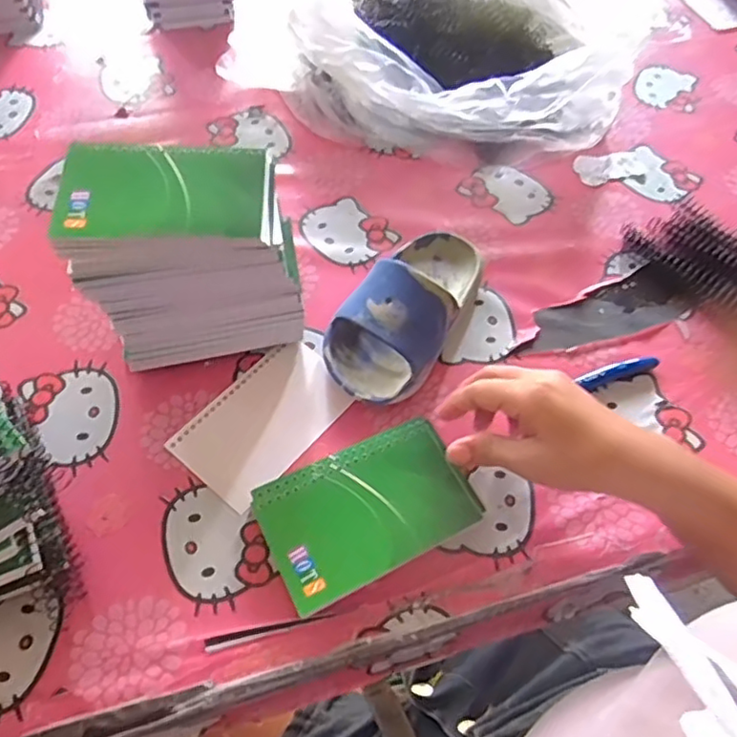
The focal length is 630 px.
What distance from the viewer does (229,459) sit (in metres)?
0.451

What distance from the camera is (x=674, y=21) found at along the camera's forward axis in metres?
0.792

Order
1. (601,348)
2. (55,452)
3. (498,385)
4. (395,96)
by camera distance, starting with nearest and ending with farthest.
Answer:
(498,385) → (55,452) → (601,348) → (395,96)

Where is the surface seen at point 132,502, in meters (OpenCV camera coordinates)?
(-0.161, 0.091, 0.430)

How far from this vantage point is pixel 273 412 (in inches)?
18.65

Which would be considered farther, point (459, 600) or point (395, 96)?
point (395, 96)

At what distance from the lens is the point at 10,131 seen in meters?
0.629

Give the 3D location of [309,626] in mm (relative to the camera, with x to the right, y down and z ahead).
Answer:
(-36, 160, 391)

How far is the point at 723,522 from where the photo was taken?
36.3cm

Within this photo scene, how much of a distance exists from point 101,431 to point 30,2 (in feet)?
1.826

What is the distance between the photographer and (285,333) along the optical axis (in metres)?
0.488

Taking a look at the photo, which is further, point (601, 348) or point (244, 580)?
point (601, 348)

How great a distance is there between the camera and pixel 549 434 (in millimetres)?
373

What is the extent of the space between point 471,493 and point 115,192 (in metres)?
0.307

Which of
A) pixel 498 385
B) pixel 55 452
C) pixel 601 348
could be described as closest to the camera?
pixel 498 385

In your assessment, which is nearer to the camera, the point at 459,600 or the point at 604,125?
the point at 459,600

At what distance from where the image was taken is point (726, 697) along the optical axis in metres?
0.220

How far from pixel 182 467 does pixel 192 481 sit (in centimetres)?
1.3

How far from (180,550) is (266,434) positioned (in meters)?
0.098

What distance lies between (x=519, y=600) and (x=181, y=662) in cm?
21.2

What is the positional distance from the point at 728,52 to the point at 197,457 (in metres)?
0.789

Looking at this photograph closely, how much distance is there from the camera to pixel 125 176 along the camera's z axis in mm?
413

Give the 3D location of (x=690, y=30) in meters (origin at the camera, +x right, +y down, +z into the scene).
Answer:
(0.400, -0.420, 0.784)
